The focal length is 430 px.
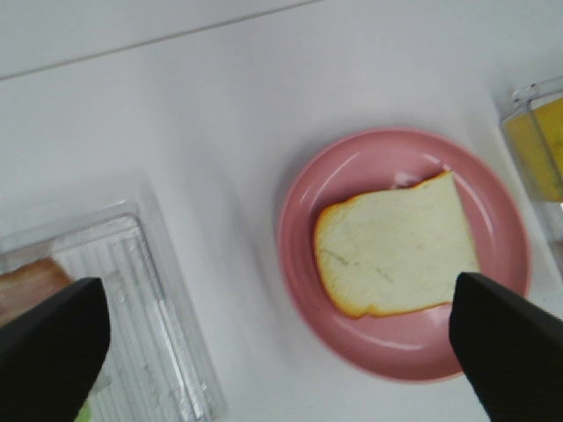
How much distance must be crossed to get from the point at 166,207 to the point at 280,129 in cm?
12.1

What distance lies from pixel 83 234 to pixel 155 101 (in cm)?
12.8

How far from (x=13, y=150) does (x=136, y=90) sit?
11.2 centimetres

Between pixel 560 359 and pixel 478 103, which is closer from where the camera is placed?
pixel 560 359

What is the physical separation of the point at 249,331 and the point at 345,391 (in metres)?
0.093

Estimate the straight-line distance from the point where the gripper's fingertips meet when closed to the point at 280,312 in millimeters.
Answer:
255

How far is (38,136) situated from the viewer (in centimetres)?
37.0

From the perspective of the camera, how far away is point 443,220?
0.360 m

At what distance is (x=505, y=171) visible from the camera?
1.317 feet

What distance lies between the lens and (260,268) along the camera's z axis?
1.214 feet

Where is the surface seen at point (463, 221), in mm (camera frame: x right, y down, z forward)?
(152, 24, 363)

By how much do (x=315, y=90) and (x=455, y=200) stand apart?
0.508 feet

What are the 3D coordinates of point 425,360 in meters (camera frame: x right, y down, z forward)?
(0.118, 0.137, 0.354)

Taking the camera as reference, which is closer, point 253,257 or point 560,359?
point 560,359

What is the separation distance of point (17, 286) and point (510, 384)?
359 millimetres

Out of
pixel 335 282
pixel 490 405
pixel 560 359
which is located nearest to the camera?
pixel 560 359

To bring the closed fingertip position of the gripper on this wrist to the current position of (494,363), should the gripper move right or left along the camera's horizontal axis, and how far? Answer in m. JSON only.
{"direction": "right", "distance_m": 0.050}

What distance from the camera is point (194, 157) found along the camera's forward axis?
0.379 meters

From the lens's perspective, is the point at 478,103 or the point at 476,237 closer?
the point at 476,237

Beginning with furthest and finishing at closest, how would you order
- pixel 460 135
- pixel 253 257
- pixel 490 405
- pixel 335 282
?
1. pixel 460 135
2. pixel 253 257
3. pixel 335 282
4. pixel 490 405

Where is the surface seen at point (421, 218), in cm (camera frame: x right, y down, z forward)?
(11.7, 2.2, 35.9)

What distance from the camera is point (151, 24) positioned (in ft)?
1.290

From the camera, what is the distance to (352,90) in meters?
0.401

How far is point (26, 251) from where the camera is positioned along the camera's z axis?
355 millimetres

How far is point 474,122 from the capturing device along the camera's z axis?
0.407 meters

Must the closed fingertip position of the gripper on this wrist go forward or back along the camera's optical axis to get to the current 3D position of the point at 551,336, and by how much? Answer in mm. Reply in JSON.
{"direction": "back", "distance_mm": 36}

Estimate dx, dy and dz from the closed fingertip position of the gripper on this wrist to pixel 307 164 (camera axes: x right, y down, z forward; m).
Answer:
(0.023, -0.054, 0.238)
